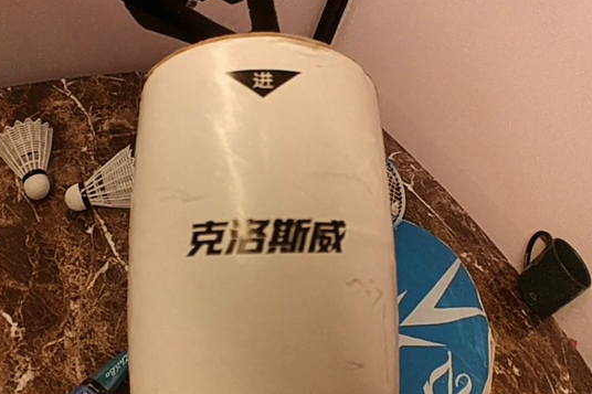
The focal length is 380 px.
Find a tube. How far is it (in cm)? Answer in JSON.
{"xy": [265, 295], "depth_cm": 5.9}
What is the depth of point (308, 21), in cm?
71.9
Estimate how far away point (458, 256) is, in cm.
46.9
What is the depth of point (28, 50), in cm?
45.3
